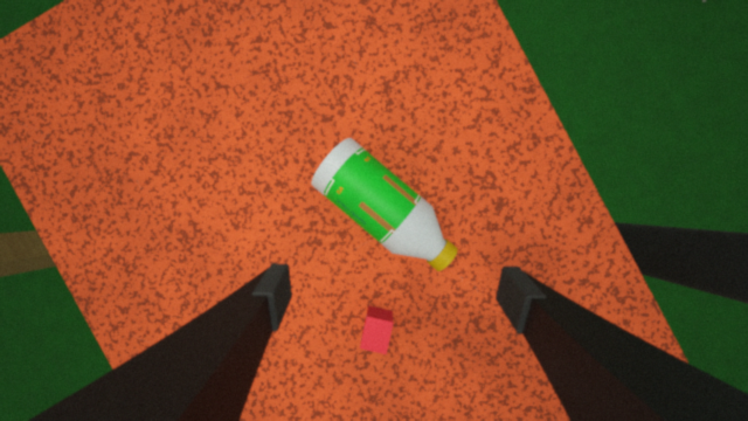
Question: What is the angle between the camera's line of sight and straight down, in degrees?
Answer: 2

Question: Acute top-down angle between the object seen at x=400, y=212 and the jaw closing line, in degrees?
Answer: 39

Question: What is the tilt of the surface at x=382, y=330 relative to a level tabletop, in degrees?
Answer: 0

